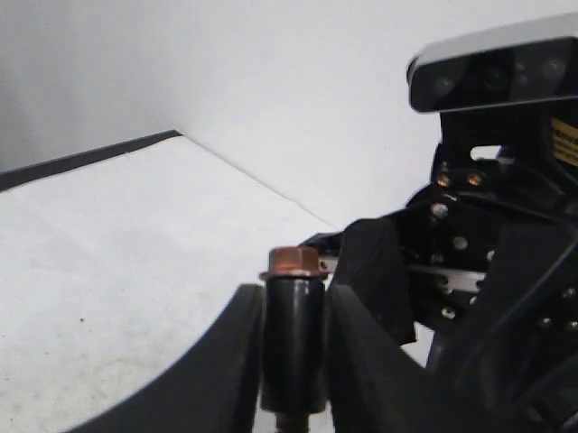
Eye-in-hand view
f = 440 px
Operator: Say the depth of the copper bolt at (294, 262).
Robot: approximately 11.5 cm
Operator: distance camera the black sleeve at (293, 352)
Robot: approximately 10.9 cm
